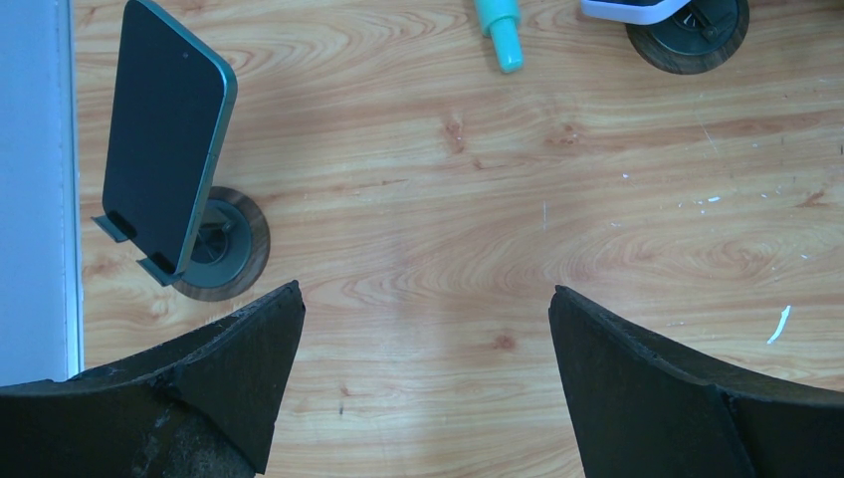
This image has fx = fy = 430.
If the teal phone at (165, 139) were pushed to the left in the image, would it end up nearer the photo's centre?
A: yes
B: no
B
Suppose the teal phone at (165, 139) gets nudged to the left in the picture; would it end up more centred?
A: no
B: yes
A
